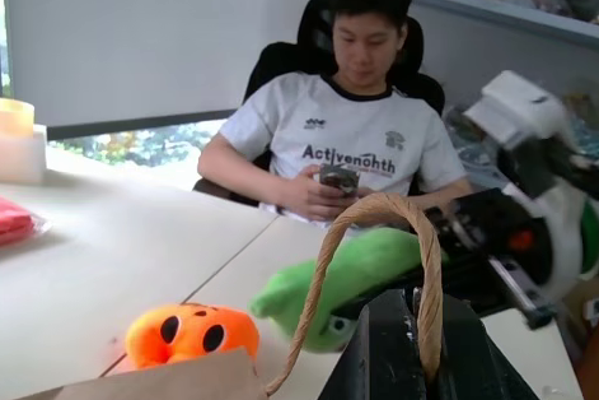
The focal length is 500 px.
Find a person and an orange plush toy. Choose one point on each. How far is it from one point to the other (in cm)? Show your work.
Person: pixel (340, 126), depth ≈ 107.3 cm
Orange plush toy: pixel (191, 335), depth ≈ 35.7 cm
Gap across the image ≈ 36.6 cm
Depth gap = 107.3 − 35.7 = 71.6 cm
Distance = √(gap across the image² + depth gap²) = √(36.6² + 71.6²) = 80.4 cm
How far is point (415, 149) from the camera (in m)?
1.121
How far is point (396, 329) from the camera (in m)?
0.075
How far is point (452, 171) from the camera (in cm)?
115.0
